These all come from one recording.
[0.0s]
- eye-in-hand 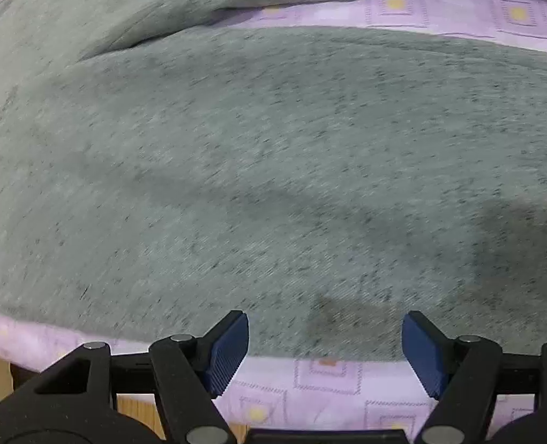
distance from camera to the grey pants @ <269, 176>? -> 19.9 cm
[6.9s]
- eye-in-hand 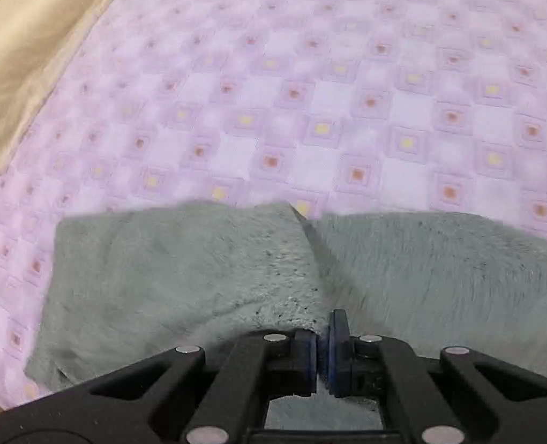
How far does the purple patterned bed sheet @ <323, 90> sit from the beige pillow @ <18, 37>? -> 48.8 cm
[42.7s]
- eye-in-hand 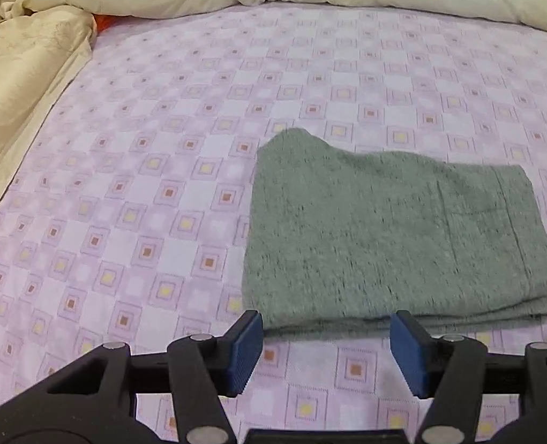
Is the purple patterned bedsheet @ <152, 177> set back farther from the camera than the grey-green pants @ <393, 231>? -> yes
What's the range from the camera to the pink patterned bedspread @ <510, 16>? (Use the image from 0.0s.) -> 18.1 cm
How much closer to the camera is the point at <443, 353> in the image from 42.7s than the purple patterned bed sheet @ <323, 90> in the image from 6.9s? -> 26.0 cm
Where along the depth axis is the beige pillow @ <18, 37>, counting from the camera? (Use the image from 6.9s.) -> 47.8 cm
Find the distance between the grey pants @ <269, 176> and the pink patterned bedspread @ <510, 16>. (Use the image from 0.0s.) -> 16.7 cm
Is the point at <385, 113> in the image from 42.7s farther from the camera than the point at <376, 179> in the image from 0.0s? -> yes
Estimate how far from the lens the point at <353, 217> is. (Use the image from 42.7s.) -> 36.5 cm
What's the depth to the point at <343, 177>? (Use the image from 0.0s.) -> 18.9 cm
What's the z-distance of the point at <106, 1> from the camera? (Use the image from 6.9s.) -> 57.6 cm
